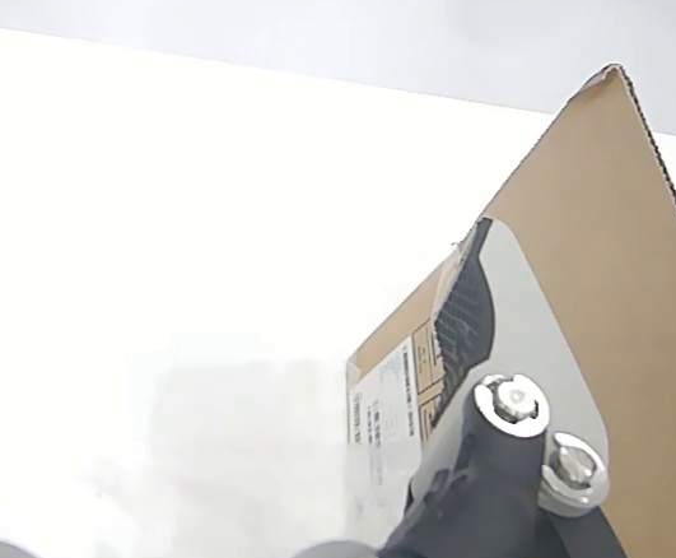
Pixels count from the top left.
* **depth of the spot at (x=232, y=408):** 39.6cm
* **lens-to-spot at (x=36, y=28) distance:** 121.7cm
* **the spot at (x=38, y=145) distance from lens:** 43.0cm
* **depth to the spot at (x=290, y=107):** 52.9cm
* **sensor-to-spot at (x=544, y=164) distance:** 23.8cm
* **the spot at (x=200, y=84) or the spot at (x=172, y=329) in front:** the spot at (x=172, y=329)
